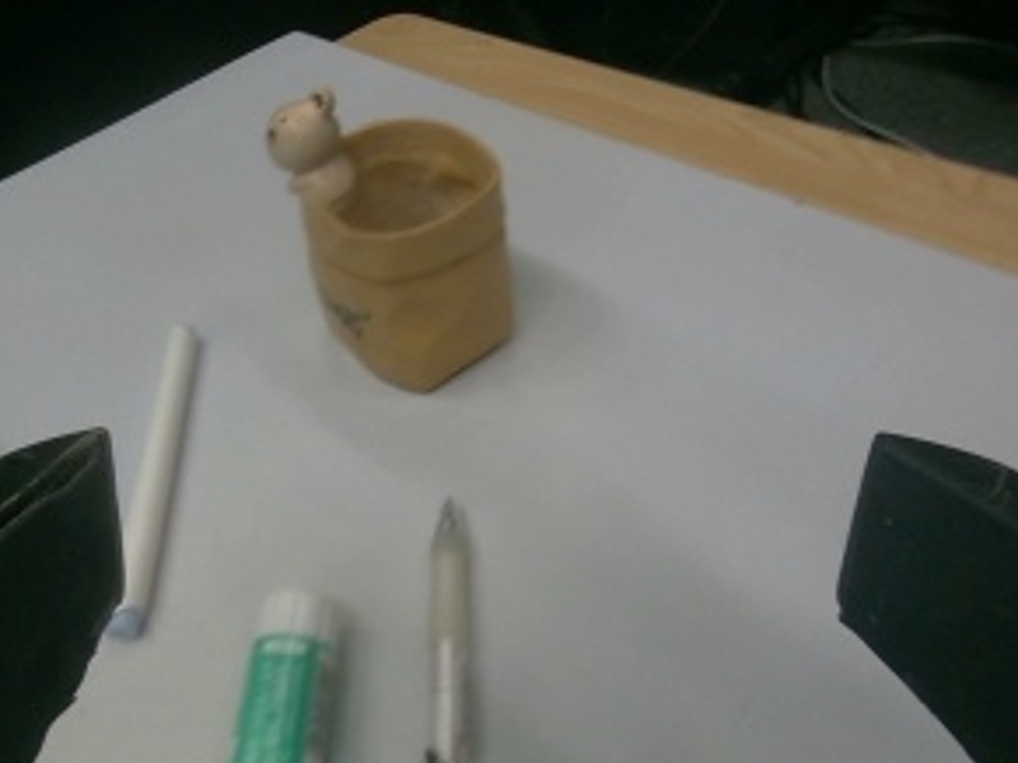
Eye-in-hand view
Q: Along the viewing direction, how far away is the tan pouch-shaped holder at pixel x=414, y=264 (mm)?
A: 254 millimeters.
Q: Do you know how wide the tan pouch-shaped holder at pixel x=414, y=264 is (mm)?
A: 74 millimeters.
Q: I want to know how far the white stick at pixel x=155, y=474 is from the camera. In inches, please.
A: 11.2 inches.
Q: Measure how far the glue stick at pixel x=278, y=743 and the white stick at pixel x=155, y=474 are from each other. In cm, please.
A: 12.4 centimeters.
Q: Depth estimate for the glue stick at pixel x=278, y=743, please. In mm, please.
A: 195 millimeters.
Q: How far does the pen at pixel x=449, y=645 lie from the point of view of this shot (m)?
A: 0.229 meters.
